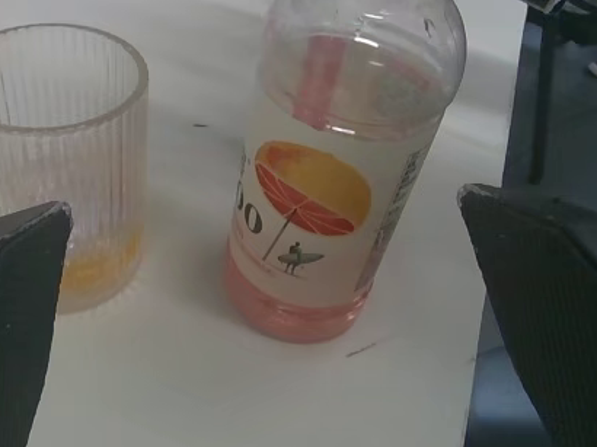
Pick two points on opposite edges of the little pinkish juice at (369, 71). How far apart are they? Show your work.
Actual span ≈ 5.8 cm
Edge pixels: (261, 49), (458, 89)
Span in pixels = sqrt((458 - 261)^2 + (89 - 49)^2) = 201 px
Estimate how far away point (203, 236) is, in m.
0.262
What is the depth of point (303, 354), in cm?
22.0
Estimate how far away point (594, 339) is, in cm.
6.7
